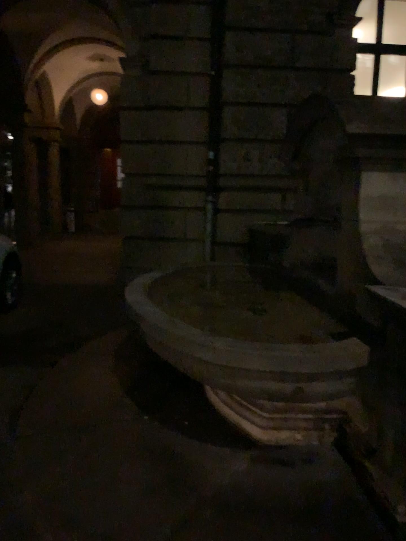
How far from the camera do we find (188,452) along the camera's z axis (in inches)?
104

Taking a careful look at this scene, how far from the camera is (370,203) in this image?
9.02 feet

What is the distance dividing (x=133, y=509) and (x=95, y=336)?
2.74m

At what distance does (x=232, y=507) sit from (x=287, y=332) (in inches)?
85.4

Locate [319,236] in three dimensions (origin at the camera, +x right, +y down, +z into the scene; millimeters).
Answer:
(937, -223, 3627)

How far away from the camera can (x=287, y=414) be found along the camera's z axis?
283cm

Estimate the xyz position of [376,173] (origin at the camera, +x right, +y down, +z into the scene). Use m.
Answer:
(1.04, -0.54, 2.70)

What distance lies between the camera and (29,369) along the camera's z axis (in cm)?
380

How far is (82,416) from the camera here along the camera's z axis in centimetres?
301

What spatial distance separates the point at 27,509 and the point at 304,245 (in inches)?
114

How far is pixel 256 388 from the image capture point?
88.0 inches

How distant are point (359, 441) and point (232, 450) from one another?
747mm

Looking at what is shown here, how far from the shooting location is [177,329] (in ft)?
7.86

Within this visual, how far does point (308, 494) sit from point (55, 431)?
155 cm

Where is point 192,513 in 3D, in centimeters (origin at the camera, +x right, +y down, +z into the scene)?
(-5, 118, 215)

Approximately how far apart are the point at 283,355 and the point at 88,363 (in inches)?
93.8

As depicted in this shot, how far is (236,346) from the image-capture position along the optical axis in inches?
84.1

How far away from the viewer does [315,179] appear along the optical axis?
149 inches
